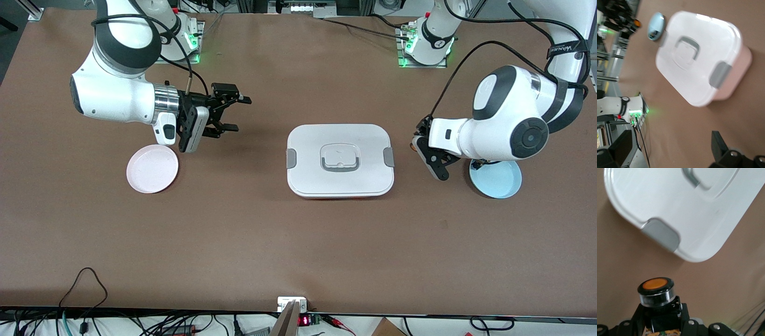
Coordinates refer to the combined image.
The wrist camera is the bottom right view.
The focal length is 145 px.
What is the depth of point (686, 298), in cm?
47.6
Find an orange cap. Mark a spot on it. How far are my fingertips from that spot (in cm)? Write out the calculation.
Where the fingertips would meet: pixel (663, 311), depth ≈ 16.4 cm
Orange cap: pixel (656, 292), depth ≈ 12.9 cm
Ahead = object depth - fingertip depth = 12.9 - 16.4 = -3.5 cm
Right of the fingertips ≈ -0.4 cm
Down from the fingertips ≈ -3.1 cm
Total distance = sqrt(ahead^2 + right^2 + down^2) = sqrt((-3.5)^2 + (-0.4)^2 + (-3.1)^2) = 4.7 cm
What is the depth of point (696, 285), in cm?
47.8
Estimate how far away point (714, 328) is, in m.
0.107
